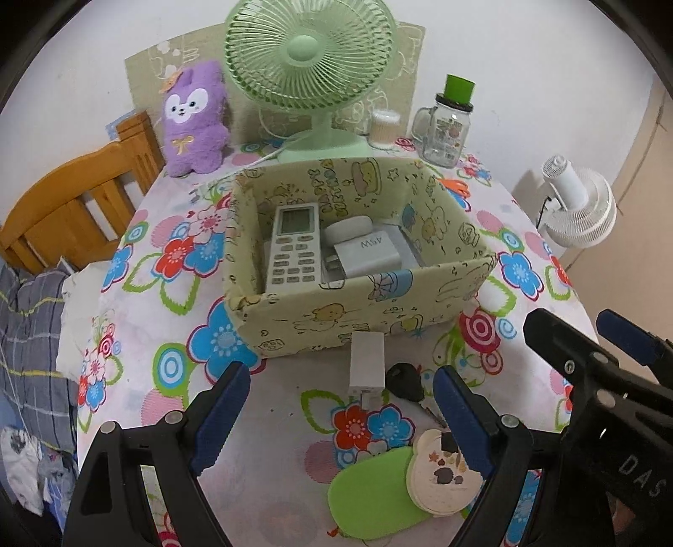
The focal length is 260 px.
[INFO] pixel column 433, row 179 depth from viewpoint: 22.7 cm
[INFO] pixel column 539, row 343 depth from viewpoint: 8.6 cm
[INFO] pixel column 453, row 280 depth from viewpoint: 16.7 cm
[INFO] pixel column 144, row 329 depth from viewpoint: 22.5 cm
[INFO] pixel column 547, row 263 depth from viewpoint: 31.2 cm
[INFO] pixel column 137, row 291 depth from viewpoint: 25.1 cm
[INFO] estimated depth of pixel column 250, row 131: 43.9 cm
